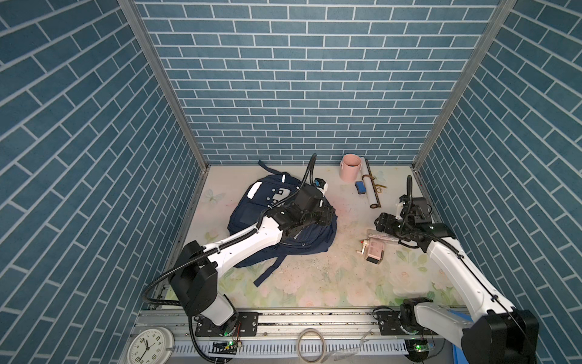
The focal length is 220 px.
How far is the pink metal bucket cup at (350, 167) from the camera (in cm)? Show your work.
Edges: (350, 153), (350, 181)
Physical size ~ 14.8 cm
Size in pixels = 181 - 153 = 28 px
Distance from the camera = focal length * physical size / size in pixels = 220 * 14.8 / 28 = 116.3 cm
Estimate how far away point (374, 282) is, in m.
0.851
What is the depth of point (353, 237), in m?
0.972
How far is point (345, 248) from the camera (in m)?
0.936
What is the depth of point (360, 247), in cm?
93.9
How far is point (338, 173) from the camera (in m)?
1.206
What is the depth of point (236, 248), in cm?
47.7
